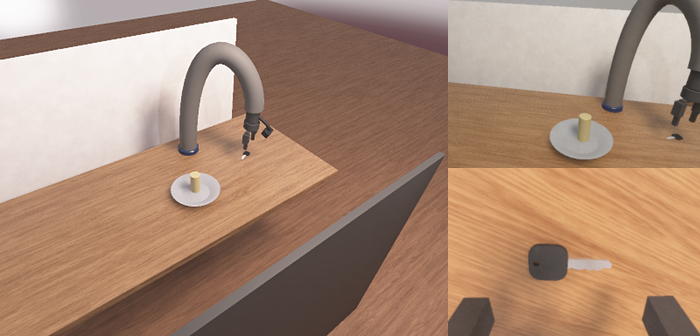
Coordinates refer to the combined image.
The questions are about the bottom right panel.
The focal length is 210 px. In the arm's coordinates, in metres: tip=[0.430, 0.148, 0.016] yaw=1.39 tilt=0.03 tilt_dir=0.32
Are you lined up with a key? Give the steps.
Key: at (559, 262)
Going straight down, the gripper lands at: (565, 247)
Gap right in the picture ≈ -0.005 m
Gap up in the picture ≈ -0.009 m
Picture right, in the arm's axes = (cos(yaw), sin(yaw)) = (cos(1.39), sin(1.39)) = (0.180, 0.984)
Picture up, in the arm's axes = (-sin(yaw), cos(yaw)) = (-0.984, 0.180)
Move = gap right × picture right + gap up × picture up = -0.005 × (0.180, 0.984) + (-0.009) × (-0.984, 0.180) = (0.008, -0.007) m
Target = tip + move = (0.430, 0.148) + (0.008, -0.007) = (0.438, 0.141) m
Distance to move = √(0.008² + (-0.007)²) = 0.011 m
Lined up (within 0.02 m)? 0.011 < 0.02, so yes
